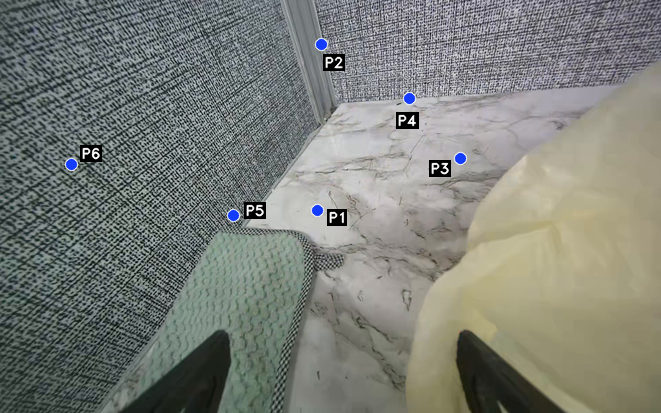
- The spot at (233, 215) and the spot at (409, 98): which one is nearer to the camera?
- The spot at (233, 215)
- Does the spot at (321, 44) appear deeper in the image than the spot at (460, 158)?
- Yes
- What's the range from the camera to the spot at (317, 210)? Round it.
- About 27 cm
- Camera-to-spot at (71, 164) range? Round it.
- About 20 cm
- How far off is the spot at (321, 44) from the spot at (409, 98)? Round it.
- About 19 cm
